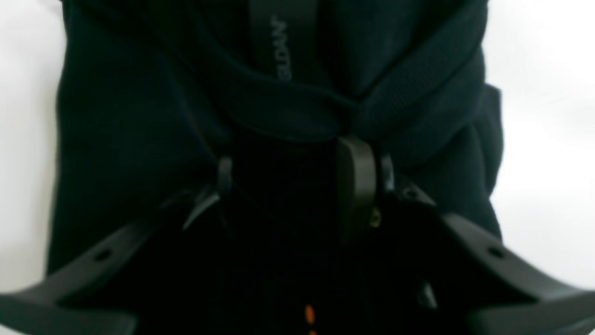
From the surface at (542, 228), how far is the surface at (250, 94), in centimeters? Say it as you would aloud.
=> fifteen centimetres
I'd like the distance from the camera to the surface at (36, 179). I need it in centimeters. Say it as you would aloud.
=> eleven centimetres
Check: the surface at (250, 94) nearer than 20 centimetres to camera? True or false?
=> true
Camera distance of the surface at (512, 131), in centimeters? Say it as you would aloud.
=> thirteen centimetres
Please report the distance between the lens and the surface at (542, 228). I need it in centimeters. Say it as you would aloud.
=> twelve centimetres
